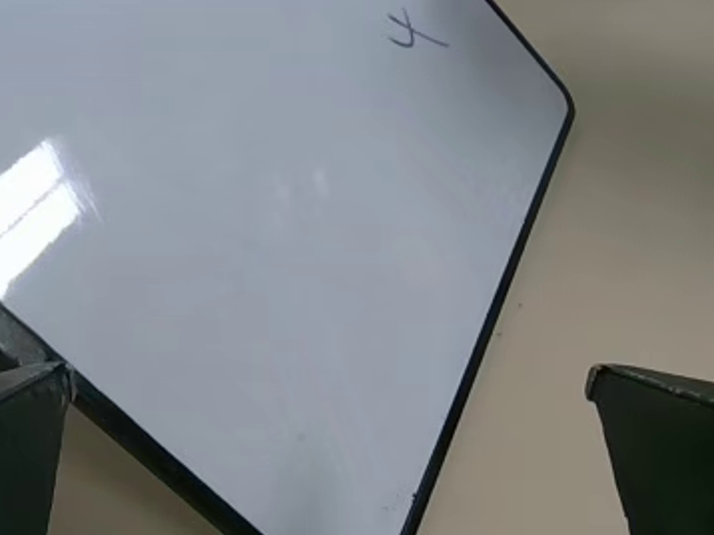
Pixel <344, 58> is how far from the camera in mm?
Around 276mm
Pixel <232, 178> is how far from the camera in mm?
Around 218mm
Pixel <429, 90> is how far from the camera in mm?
Around 303mm
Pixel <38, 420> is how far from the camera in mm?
Around 87mm
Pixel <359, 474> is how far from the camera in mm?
Around 204mm
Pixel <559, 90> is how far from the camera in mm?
Around 376mm
